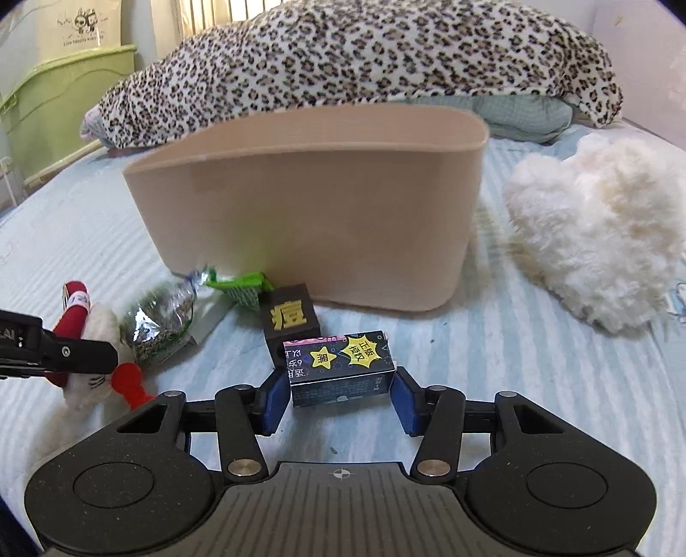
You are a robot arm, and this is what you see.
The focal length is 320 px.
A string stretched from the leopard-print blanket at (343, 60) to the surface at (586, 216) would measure 58.4 centimeters.
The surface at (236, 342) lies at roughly 20.9 centimeters from the camera.
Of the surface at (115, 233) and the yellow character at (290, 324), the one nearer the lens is the yellow character at (290, 324).
